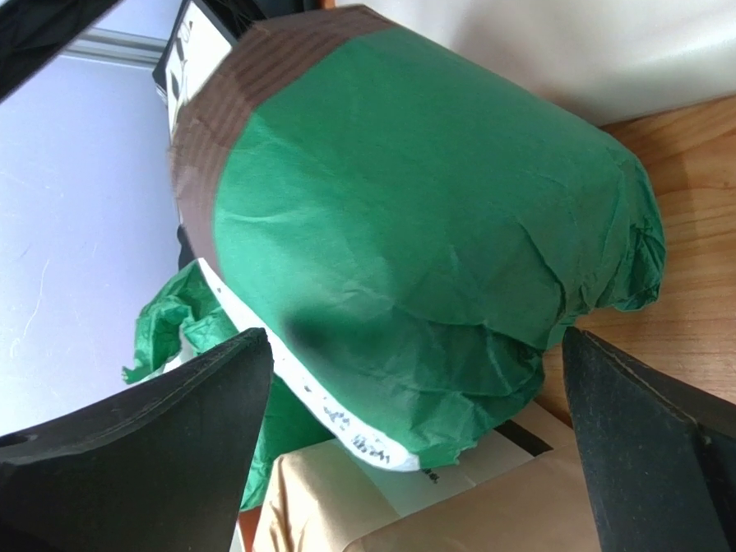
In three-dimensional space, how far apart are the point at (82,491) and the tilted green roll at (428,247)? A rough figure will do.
0.08 metres
